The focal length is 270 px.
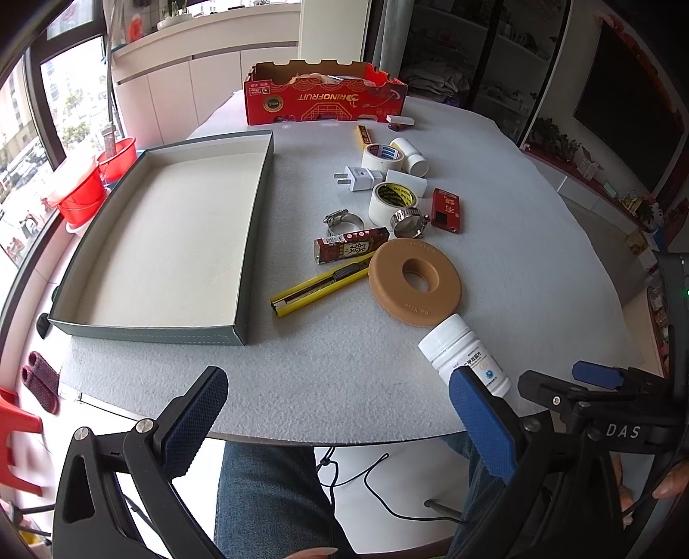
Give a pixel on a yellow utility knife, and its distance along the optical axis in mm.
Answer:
[318,286], 217 mm

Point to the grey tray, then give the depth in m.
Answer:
[172,241], 0.229 m

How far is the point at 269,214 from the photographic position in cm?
26.3

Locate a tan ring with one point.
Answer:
(415, 281)

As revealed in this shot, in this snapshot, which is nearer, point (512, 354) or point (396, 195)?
point (512, 354)

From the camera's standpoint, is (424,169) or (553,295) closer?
(553,295)

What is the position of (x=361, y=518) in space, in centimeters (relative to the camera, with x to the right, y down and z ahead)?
(6.4, 63.0, 53.8)

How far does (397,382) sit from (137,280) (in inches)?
9.80

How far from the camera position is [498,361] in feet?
0.646

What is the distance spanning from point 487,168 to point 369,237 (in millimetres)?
343

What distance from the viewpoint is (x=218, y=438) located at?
15.0 cm

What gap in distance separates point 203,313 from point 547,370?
0.323 meters

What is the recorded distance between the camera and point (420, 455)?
668 millimetres

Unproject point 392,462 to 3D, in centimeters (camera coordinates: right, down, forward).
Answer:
(16.1, 50.0, 65.3)

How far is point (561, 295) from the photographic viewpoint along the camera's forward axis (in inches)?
9.72

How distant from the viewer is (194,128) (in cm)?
112.1

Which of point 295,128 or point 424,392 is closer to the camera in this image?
point 424,392

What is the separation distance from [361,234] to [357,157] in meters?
0.185

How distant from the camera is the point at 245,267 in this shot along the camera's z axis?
7.76 inches

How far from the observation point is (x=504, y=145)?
1.603 ft
